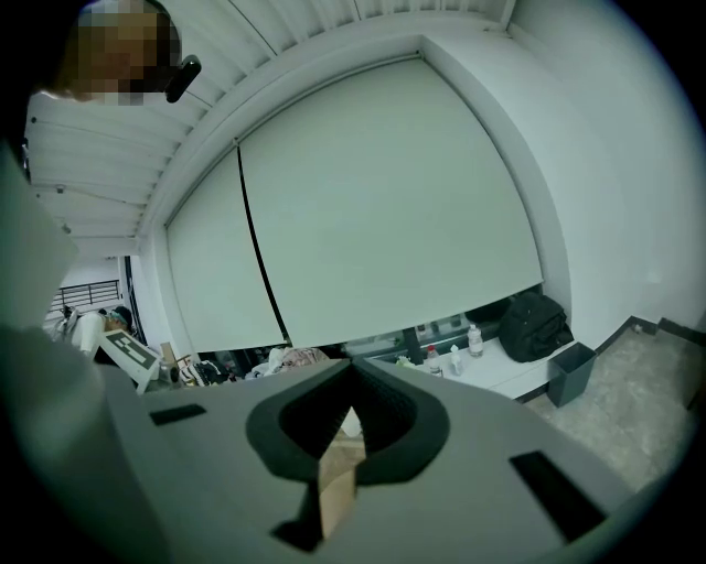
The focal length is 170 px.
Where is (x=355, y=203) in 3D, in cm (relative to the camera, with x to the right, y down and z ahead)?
(1.4, -42.9, 90.9)

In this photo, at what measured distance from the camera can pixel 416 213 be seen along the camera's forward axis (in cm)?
83.2

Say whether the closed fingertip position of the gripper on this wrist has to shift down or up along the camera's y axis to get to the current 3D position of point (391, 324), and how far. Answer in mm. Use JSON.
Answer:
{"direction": "down", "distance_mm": 221}

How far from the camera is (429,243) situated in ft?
2.73

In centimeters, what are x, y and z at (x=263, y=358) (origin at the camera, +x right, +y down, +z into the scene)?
(-99.6, 89.7, 159.4)

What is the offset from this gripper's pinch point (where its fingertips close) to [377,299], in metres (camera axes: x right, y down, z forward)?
(0.147, 0.071, 0.830)

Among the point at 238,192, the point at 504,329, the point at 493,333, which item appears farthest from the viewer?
the point at 238,192

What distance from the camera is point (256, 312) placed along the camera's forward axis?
3.871 ft

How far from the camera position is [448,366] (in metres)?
0.82

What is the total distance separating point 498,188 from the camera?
0.69 metres

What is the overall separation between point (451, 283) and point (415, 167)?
67.6cm

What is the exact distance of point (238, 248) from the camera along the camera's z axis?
1163 millimetres

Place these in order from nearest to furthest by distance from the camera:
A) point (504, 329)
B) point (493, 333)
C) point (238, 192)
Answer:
point (504, 329) < point (493, 333) < point (238, 192)

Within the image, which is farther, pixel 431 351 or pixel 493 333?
pixel 493 333

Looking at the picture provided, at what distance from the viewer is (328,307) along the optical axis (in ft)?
3.36

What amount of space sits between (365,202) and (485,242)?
70.6 cm

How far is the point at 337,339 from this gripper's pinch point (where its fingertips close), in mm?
999

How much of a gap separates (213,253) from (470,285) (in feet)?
6.56

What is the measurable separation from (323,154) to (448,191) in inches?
31.22

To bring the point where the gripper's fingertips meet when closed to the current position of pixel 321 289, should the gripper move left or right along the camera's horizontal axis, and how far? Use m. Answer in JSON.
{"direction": "left", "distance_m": 0.192}

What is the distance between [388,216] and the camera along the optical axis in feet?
2.86

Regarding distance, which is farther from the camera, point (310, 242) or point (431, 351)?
point (310, 242)

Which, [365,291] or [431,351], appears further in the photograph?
[365,291]

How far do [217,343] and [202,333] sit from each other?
33.1 cm

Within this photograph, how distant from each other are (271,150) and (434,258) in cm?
138.3

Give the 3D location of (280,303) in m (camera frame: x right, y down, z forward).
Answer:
(-0.517, 0.185, 1.118)

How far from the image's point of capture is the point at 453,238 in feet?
2.61
